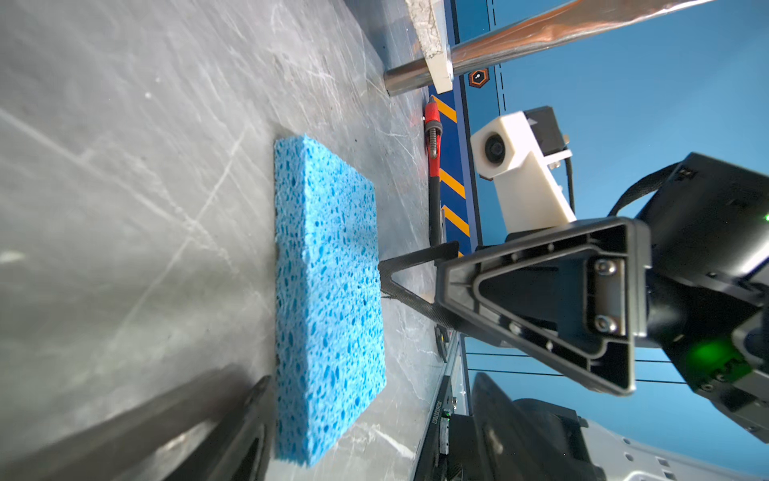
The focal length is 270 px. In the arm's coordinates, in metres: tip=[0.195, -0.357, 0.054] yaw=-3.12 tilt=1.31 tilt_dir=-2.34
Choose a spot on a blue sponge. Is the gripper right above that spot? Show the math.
Blue sponge: pixel (329, 334)
Going straight down, the gripper lands at: (316, 383)
Gap right in the picture ≈ 0.007 m
Gap up in the picture ≈ 0.017 m
Picture right, in the arm's axes = (cos(yaw), sin(yaw)) = (cos(-3.12), sin(-3.12)) = (-1.000, -0.022)
Picture up, in the arm's axes = (-sin(yaw), cos(yaw)) = (0.022, -1.000)
Move = gap right × picture right + gap up × picture up = 0.007 × (-1.000, -0.022) + 0.017 × (0.022, -1.000) = (-0.007, -0.017) m
New position = tip + move = (0.195, -0.357) + (-0.007, -0.017) = (0.188, -0.374) m
Length of the move = √((-0.007)² + (-0.017)²) = 0.018 m
Lined up (within 0.02 m)? 0.018 < 0.02, so yes
